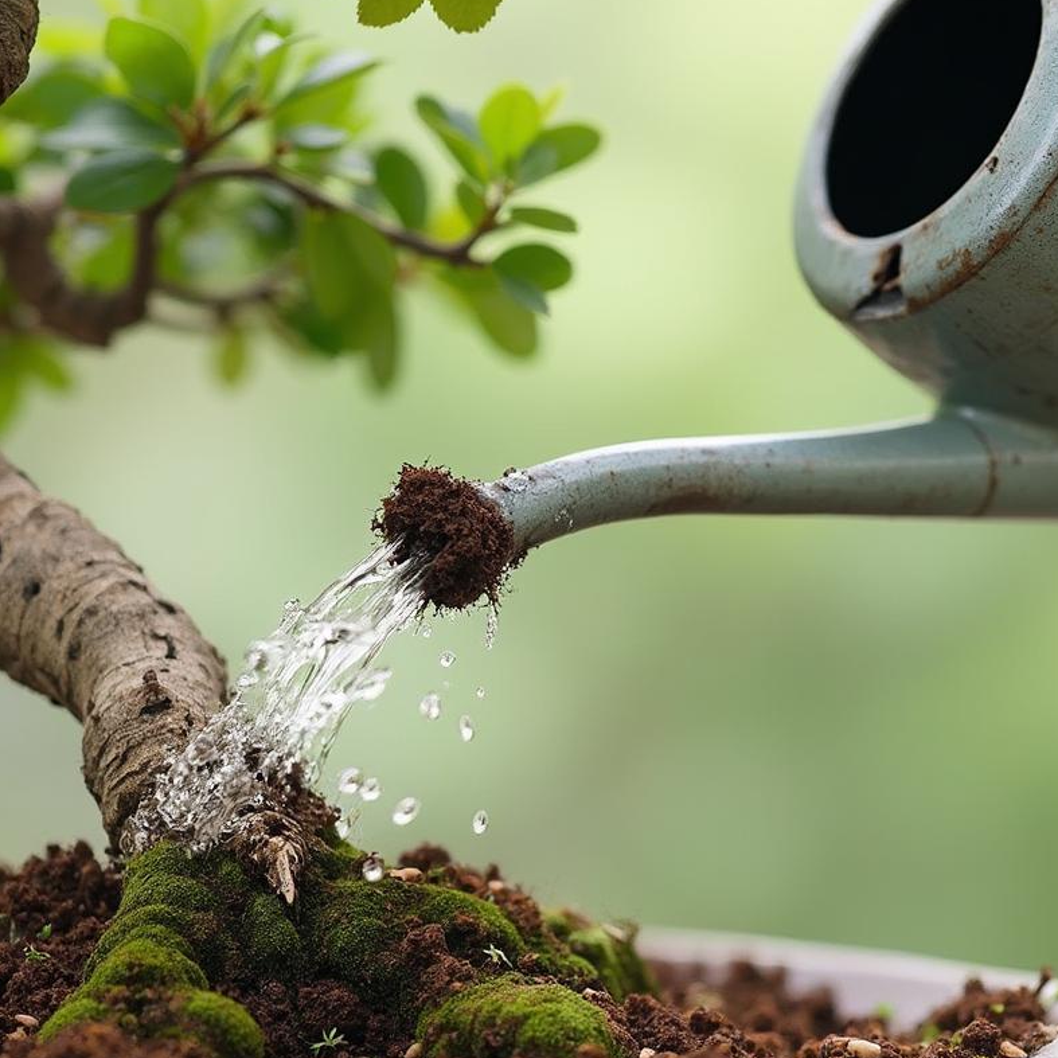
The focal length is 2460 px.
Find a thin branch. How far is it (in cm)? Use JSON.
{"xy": [354, 210], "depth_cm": 48.5}
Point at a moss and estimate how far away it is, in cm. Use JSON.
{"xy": [515, 1023], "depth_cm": 33.3}
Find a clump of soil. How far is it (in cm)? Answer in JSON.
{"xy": [448, 534], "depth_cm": 35.2}
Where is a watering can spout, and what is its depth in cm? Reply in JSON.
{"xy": [855, 475], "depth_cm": 39.6}
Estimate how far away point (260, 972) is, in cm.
35.3
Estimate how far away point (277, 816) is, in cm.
37.1
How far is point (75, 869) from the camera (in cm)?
40.5
